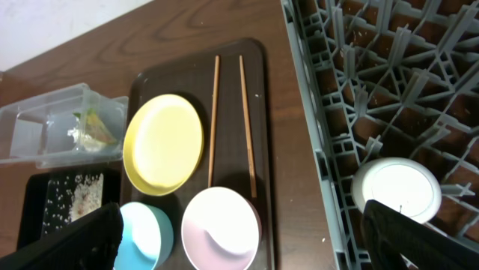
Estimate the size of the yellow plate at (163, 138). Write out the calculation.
Physical size: about 18.1 cm
Edges: (163, 95), (163, 194)
Size in the image = 194 - 95 = 99 px
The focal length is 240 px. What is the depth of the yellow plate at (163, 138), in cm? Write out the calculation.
Distance from the camera = focal length * physical size / size in the image = 240 * 18.1 / 99 = 43.9 cm
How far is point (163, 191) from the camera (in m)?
0.426
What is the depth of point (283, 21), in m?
0.404
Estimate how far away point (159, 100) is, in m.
0.462
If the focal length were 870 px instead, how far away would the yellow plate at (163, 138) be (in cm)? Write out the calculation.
Distance from the camera = focal length * physical size / size in the image = 870 * 18.1 / 99 = 159.1 cm
